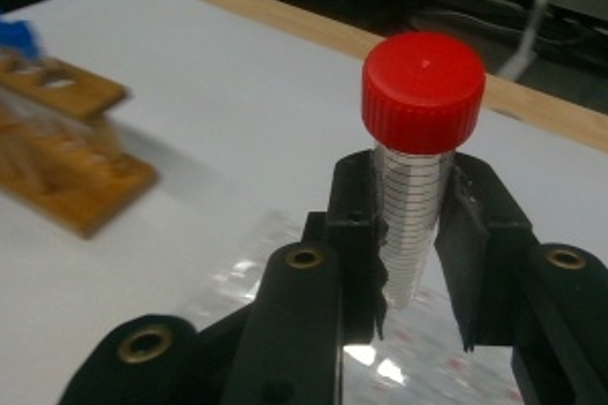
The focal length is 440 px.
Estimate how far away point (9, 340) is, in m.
0.245
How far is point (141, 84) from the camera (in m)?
0.431
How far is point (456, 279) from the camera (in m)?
0.087
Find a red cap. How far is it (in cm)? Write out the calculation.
Position in the image: (423, 74)
Opposite edges: (423, 33), (423, 153)
Size in the image = 153 − 33 = 120 px
Physical size ≈ 1.7 cm
Distance = focal length × physical size ÷ size in the image = 440 × 1.7 ÷ 120 = 6.2 cm
